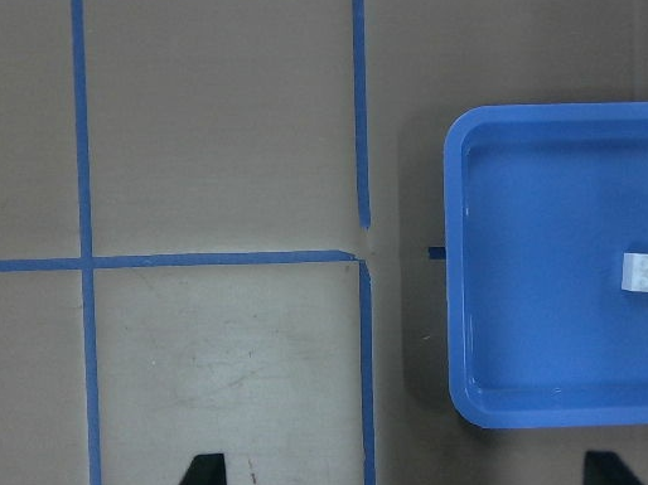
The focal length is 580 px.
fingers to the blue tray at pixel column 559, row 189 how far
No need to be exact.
16 inches

